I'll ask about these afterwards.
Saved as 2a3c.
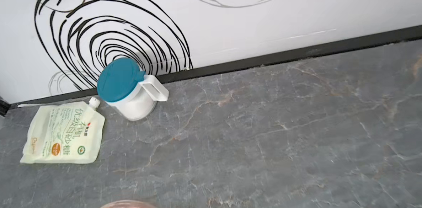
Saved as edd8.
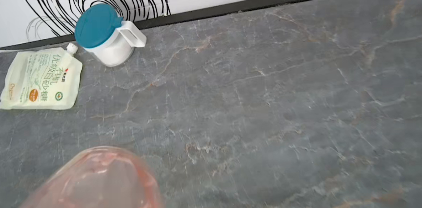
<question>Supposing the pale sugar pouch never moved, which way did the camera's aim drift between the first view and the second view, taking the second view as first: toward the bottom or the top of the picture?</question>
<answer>the top</answer>
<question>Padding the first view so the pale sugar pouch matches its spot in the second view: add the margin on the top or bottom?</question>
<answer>bottom</answer>
